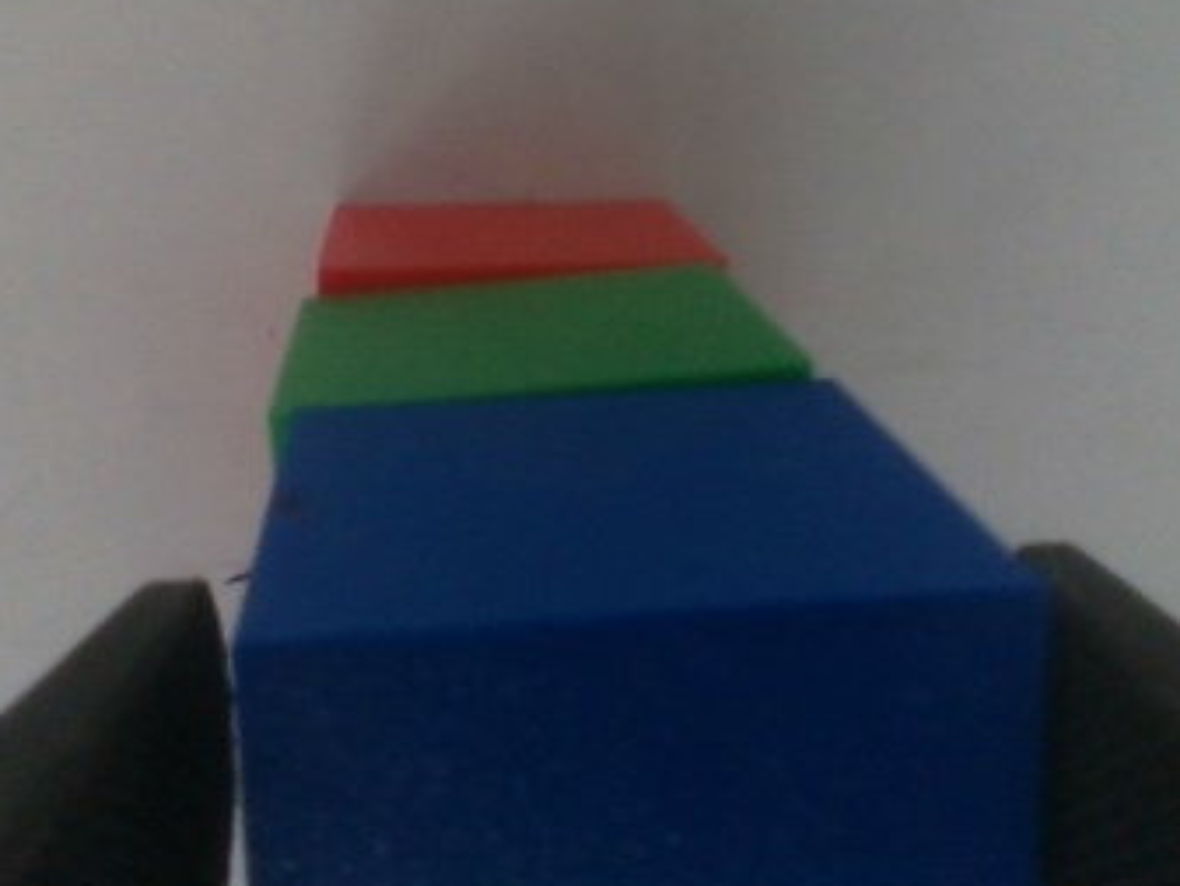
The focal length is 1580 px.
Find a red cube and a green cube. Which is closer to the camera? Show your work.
Red cube: pixel (509, 236), depth ~ 22.2 cm
Green cube: pixel (509, 344), depth ~ 18.2 cm
Compare the depths: 18.2 < 22.2
Closer: green cube
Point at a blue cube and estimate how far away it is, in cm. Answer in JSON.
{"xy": [635, 681], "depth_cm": 11.2}
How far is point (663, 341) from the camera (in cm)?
18.4
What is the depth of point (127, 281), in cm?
23.0
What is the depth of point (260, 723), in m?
0.107
